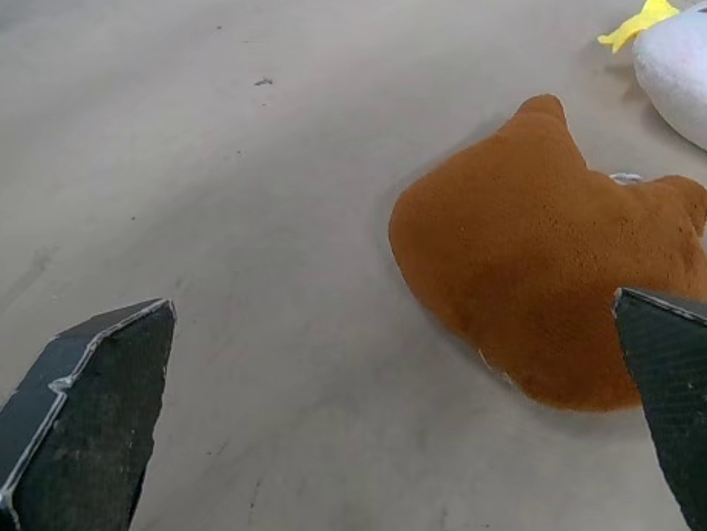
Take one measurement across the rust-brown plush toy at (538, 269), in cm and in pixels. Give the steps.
True size: about 6.4 cm
Edge pixels: (482, 354), (602, 175)
Apparent size = sqrt((602 - 482)^2 + (354 - 175)^2) = 216 px
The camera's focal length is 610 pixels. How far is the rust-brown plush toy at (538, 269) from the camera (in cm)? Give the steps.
Distance from the camera = focal length * true size / apparent size = 610 * 6.4 / 216 = 18.1 cm
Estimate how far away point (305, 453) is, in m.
0.166
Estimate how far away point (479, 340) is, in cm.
17.6
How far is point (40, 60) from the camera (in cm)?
28.3
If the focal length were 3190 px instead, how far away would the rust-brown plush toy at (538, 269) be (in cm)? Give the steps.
Distance from the camera = focal length * true size / apparent size = 3190 * 6.4 / 216 = 94.5 cm
